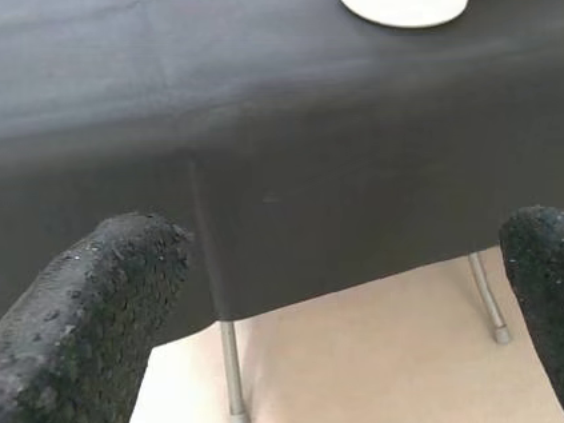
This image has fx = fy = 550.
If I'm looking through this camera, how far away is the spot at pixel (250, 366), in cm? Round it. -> 92 cm
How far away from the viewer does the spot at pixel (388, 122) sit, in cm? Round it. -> 22 cm
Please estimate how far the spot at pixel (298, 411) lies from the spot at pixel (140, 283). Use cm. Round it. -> 84 cm
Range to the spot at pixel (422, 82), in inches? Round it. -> 8 in
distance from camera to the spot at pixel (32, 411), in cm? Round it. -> 6 cm
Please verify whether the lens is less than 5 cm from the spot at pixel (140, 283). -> No
